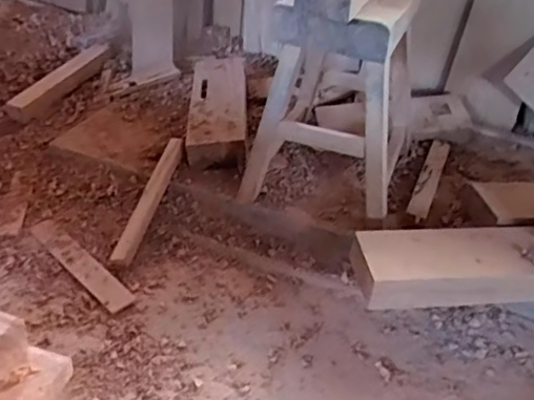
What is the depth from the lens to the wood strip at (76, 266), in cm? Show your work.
Opposite edges: (38, 223), (126, 307)
True size across the view ~ 26.4 cm
Size in the image = sqrt((126 - 38)**2 + (307 - 223)**2) = 122 px
Focal length ~ 620 px
Distance from the camera = focal length * true size / size in the image = 620 * 26.4 / 122 = 134.2 cm
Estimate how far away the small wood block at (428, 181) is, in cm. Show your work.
Opposite edges: (445, 142), (415, 221)
True size across the view ~ 20.6 cm
Size in the image = sqrt((445 - 415)**2 + (221 - 142)**2) = 85 px
Distance from the camera = focal length * true size / size in the image = 620 * 20.6 / 85 = 150.3 cm
